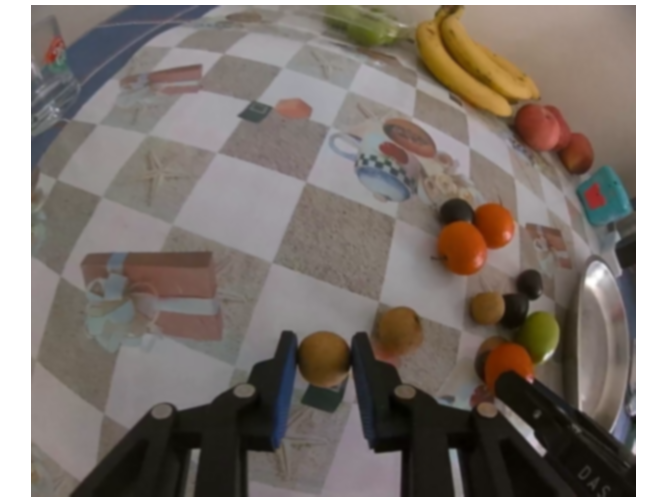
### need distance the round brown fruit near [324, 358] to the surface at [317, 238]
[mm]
roughly 77 millimeters

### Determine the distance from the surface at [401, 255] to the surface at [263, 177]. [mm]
roughly 103 millimeters

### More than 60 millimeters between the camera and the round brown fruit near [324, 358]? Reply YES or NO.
YES

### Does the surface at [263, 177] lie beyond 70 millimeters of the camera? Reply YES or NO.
YES

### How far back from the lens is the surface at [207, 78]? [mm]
roughly 194 millimeters

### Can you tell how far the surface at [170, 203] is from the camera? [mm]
roughly 148 millimeters

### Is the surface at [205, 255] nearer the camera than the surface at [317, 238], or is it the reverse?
the surface at [205, 255]

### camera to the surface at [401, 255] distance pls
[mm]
roughly 176 millimeters

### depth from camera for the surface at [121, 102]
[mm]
roughly 166 millimeters

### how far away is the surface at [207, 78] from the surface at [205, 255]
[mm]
roughly 173 millimeters

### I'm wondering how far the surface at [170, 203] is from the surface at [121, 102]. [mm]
roughly 140 millimeters

